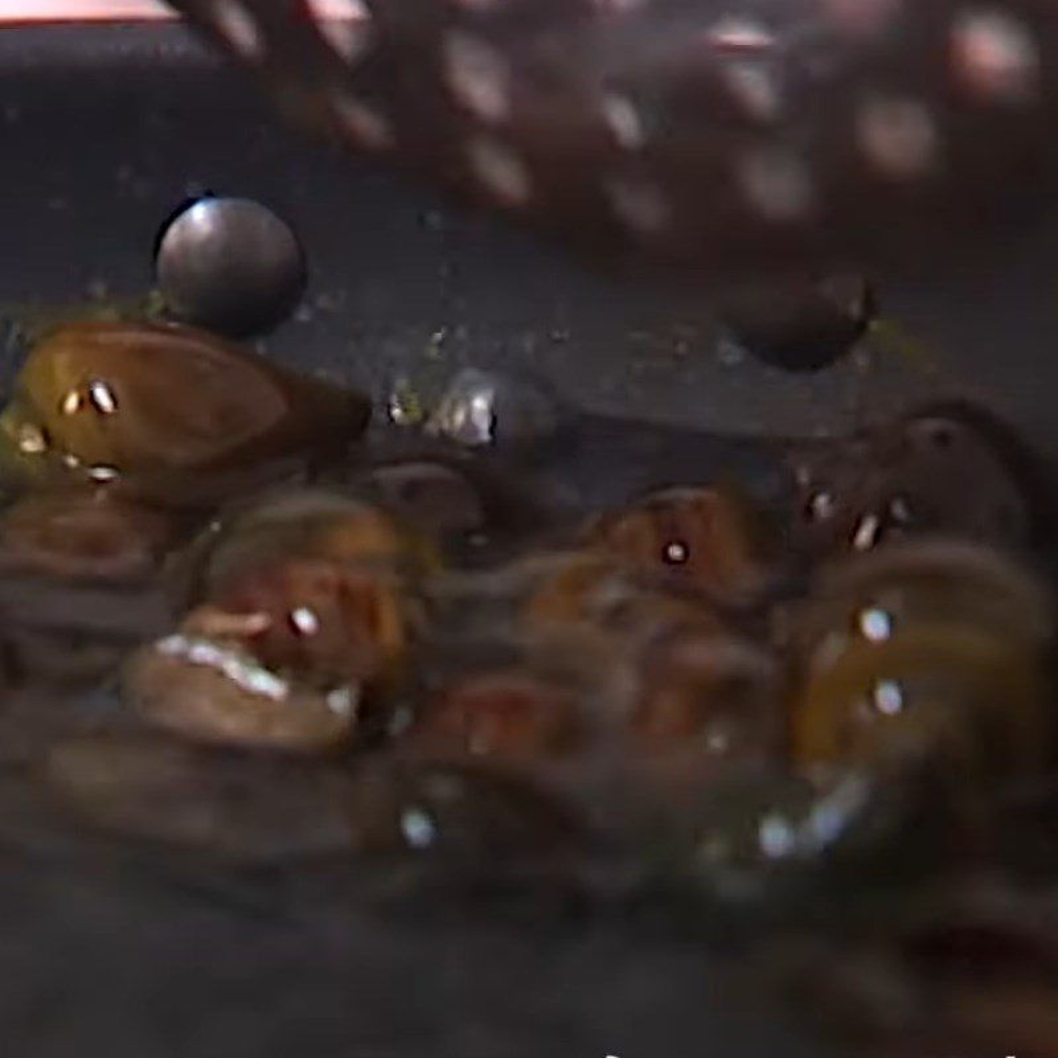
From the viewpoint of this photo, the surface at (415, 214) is 23.2 cm away.
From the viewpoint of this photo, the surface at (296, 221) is 23.5 cm away.
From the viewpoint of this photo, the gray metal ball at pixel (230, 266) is 23.4 cm away.
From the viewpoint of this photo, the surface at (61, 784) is 19.1 cm away.
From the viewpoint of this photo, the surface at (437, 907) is 17.8 cm away.
